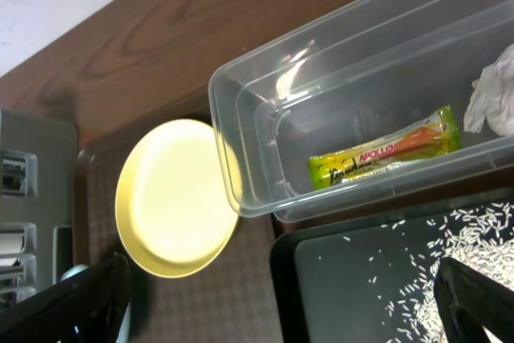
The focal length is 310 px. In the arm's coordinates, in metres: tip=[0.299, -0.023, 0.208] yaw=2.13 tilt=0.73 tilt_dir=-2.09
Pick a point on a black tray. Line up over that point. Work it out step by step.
Black tray: at (331, 308)
Where the gripper would land: (369, 249)
Gap right in the picture ≈ -0.039 m
Gap up in the picture ≈ -0.056 m
Picture right, in the arm's axes = (cos(yaw), sin(yaw)) = (cos(2.13), sin(2.13)) = (-0.531, 0.848)
Picture up, in the arm's axes = (-sin(yaw), cos(yaw)) = (-0.848, -0.531)
Move = gap right × picture right + gap up × picture up = -0.039 × (-0.531, 0.848) + (-0.056) × (-0.848, -0.531) = (0.068, -0.003) m
Goal = tip + move = (0.299, -0.023) + (0.068, -0.003) = (0.367, -0.026) m
Length of the move = √(0.068² + (-0.003)²) = 0.068 m
Lined up to begin with (within 0.02 m)? 0.068 ≥ 0.02, so no
